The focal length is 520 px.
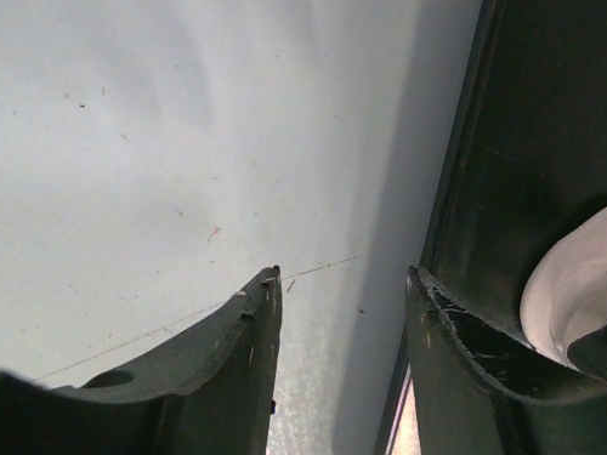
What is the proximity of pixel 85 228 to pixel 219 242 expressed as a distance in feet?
0.140

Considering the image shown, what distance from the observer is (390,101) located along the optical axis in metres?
0.186

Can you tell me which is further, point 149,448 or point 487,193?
point 487,193

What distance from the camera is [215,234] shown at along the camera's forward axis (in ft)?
0.611

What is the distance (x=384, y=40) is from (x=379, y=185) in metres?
0.053

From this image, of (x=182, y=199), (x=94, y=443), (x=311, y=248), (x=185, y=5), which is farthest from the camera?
(x=311, y=248)

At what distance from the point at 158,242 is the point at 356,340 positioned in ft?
0.309

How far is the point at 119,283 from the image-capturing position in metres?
0.182

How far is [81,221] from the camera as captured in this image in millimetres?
171

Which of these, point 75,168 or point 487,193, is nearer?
point 75,168

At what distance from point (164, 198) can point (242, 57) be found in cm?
5.2

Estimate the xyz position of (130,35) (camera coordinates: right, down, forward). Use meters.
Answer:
(-0.050, -0.056, 0.154)

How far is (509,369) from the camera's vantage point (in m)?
0.075

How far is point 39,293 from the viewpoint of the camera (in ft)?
0.576

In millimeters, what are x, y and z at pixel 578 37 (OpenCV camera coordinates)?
(111, -77, 199)

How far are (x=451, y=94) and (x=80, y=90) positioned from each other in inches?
4.97

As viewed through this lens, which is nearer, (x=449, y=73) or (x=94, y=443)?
(x=94, y=443)

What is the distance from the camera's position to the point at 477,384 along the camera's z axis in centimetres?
6.8

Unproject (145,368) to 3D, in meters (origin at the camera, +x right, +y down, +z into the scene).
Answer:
(-0.024, 0.021, 0.082)

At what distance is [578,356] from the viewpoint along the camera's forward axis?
0.226m

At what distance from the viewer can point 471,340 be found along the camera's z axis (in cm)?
9.0

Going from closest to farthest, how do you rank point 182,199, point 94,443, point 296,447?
point 94,443
point 182,199
point 296,447

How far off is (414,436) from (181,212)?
166 millimetres
